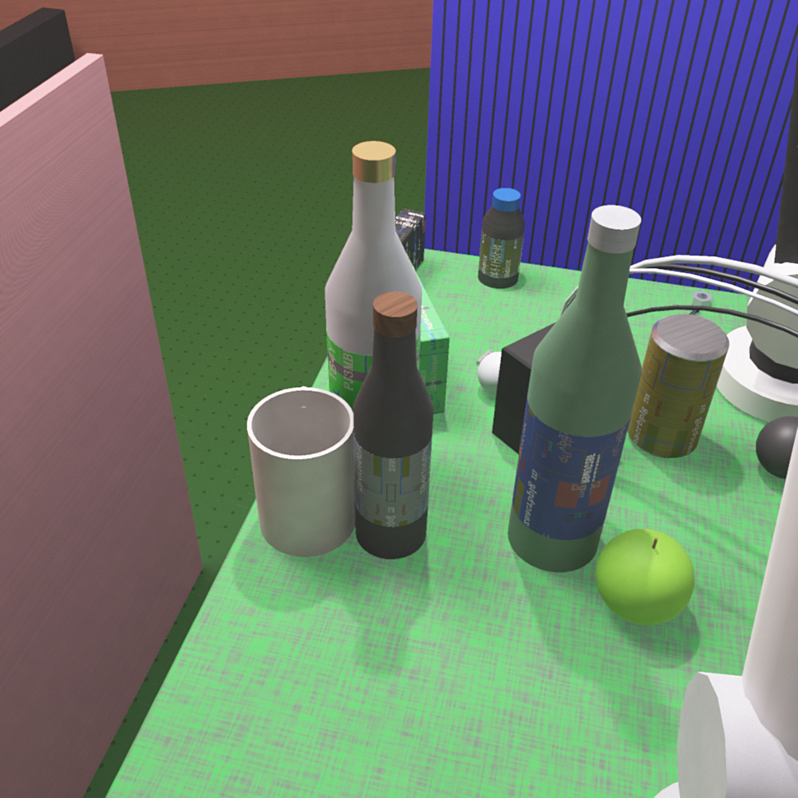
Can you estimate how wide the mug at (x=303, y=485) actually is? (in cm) 7.8
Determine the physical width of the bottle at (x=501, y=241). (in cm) 4.7
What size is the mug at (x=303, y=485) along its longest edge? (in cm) 13.7
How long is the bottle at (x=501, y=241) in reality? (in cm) 11.5
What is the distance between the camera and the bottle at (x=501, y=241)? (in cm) 99.2
